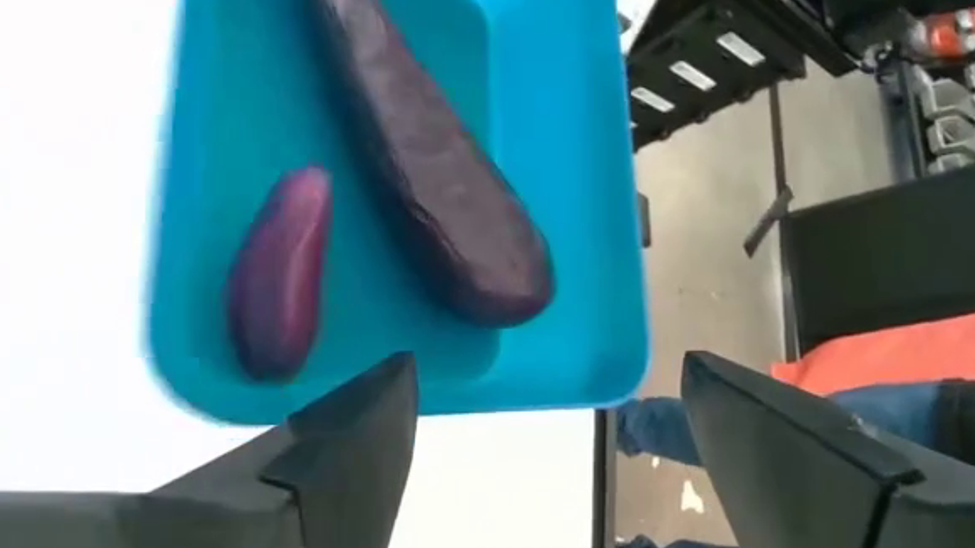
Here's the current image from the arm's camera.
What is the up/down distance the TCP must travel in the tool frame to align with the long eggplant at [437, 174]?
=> Up by 31 millimeters.
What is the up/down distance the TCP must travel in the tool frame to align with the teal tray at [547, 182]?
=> Up by 23 millimeters.
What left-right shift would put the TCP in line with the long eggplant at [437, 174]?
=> Left by 30 millimeters.
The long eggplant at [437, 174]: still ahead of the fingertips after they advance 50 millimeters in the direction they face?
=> Yes.
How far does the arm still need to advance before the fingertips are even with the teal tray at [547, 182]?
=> About 109 millimeters.
